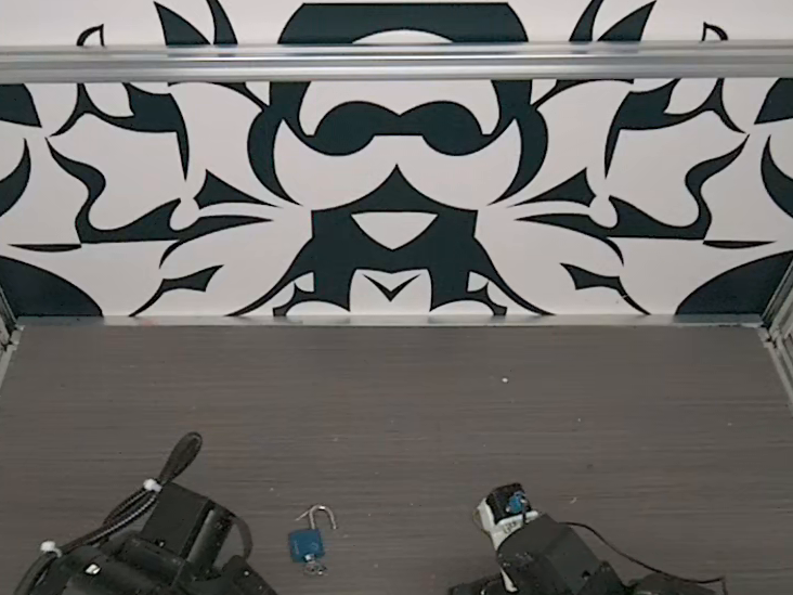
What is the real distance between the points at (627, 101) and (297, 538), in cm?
67.4
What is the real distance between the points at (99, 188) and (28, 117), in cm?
12.9
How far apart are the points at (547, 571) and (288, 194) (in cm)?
68.4
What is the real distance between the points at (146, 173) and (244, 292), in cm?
23.0
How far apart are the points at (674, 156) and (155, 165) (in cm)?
68.2
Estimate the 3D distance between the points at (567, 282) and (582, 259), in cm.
4.4
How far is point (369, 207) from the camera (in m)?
1.14
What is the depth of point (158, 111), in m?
1.02
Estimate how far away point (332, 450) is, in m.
1.10
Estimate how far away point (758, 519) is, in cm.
103.7
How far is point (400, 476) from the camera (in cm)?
107.4
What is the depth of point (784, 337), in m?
1.29
